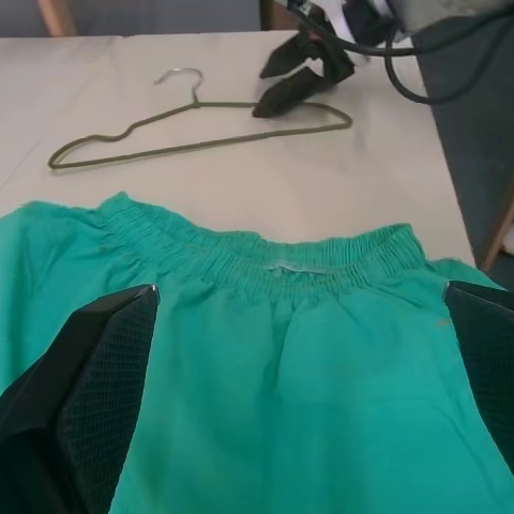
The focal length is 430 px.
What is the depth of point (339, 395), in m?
0.202
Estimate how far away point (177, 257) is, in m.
0.262
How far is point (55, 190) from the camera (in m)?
0.343
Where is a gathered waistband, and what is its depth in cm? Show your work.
Pixel: (243, 261)
Endpoints: (119, 236), (414, 268)
Size in pixels = √((414 - 119)² + (268 - 236)²) = 297 px
Physical size ≈ 18.5 cm
Distance = focal length × physical size / size in pixels = 430 × 18.5 / 297 = 26.8 cm
